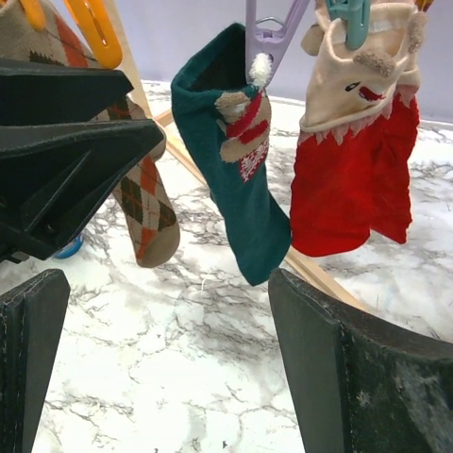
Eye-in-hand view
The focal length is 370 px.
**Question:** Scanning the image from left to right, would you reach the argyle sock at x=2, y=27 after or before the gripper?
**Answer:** before

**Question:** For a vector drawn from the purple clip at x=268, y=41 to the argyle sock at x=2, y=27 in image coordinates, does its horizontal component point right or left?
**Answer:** left

